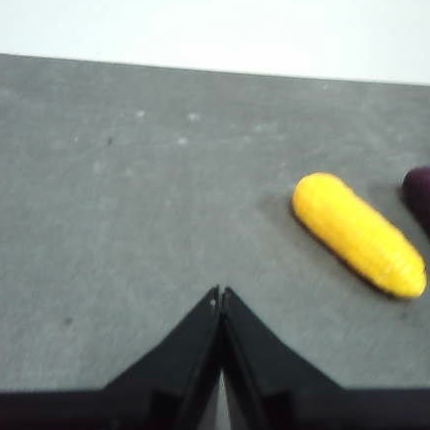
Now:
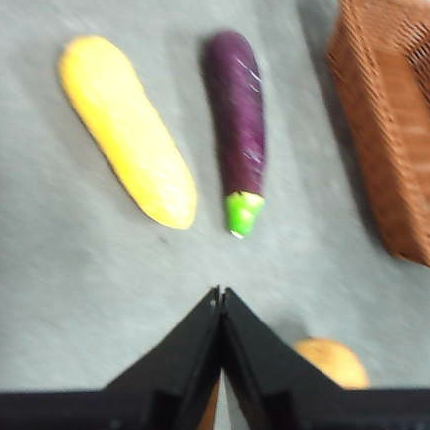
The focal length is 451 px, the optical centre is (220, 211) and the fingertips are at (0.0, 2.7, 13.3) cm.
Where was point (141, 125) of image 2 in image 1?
[361, 215]
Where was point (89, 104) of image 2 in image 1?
[315, 210]
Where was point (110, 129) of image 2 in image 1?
[335, 222]
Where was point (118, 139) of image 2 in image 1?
[343, 227]
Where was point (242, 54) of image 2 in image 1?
out of view
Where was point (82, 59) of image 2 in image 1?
[308, 185]
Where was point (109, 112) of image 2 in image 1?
[333, 211]
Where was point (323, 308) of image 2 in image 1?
out of view
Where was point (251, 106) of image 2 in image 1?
out of view
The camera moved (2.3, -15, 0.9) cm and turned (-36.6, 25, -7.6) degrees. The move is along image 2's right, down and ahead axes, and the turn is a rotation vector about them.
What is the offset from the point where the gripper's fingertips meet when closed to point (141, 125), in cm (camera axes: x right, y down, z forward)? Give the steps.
In image 1: (361, 215)
Lens distortion: small
With the camera's turn undone = (361, 215) rotated by (36.6, -25, 7.6) degrees = (181, -105)
Parallax in y = -105 - 125 = -230 px
Pixels from centre = -105 - 211 = -316 px
Depth = (focal length * move down - pixels from centre * move ahead) / parallax = (451 * (-15) - (-316) * 0.9) / (-230) = (-6765 - (-284.4)) / (-230) = -6480.6 / (-230) = 28.2 cm
Right of the camera = (x - centre x) * depth / focal length = (141 - 220) * 28.2 / 451 = -4.9 cm
Down from the camera = (y - centre y) * depth / focal length = (125 - 211) * 28.2 / 451 = -5.4 cm
Offset = (right, down, depth) - fingertips = (-4.9, -5.4, 28.2) - (0.0, 2.7, 13.3) = (-4.9, -8.1, 14.9) cm
Between the fingers? no
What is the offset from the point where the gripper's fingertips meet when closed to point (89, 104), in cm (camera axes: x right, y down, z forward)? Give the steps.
In image 1: (315, 210)
Lens distortion: small
With the camera's turn undone = (315, 210) rotated by (36.6, -25, 7.6) degrees = (129, -129)
Parallax in y = -129 - 104 = -233 px
Pixels from centre = -129 - 211 = -340 px
Depth = (focal length * move down - pixels from centre * move ahead) / parallax = (451 * (-15) - (-340) * 0.9) / (-233) = (-6765 - (-306)) / (-233) = -6459 / (-233) = 27.7 cm
Right of the camera = (x - centre x) * depth / focal length = (89 - 220) * 27.7 / 451 = -8.0 cm
Down from the camera = (y - centre y) * depth / focal length = (104 - 211) * 27.7 / 451 = -6.6 cm
Offset = (right, down, depth) - fingertips = (-8.0, -6.6, 27.7) - (0.0, 2.7, 13.3) = (-8.0, -9.3, 14.4) cm
Between the fingers? no
